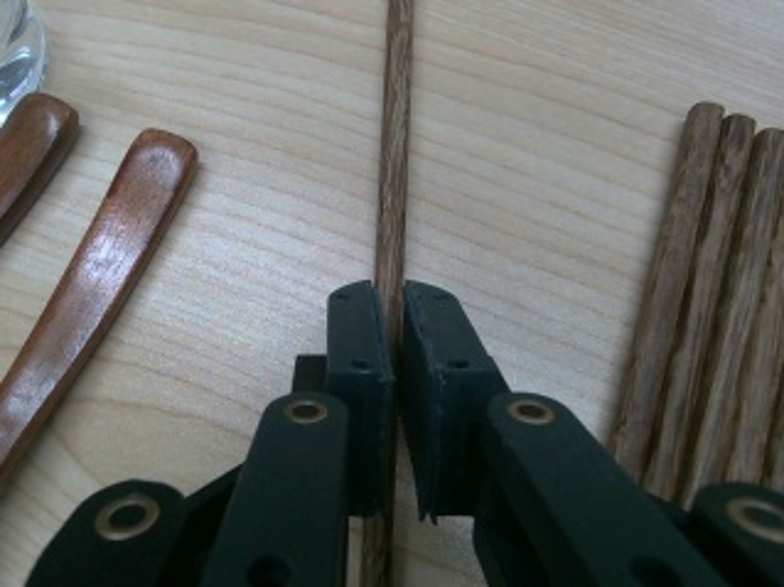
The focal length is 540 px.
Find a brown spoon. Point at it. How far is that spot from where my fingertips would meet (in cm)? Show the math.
Where the fingertips would meet: at (384, 323), depth ≈ 11.2 cm
Brown spoon: at (146, 190), depth ≈ 12.2 cm
Ahead = object depth - fingertip depth = 12.2 - 11.2 = 1.0 cm
Right of the fingertips ≈ -5.4 cm
Down from the fingertips ≈ -3.0 cm
Total distance = √(ahead² + right² + down²) = √(1.0² + (-5.4)² + (-3.0)²) = 6.3 cm
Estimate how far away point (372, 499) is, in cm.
7.8
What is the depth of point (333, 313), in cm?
8.9
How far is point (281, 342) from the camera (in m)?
0.116
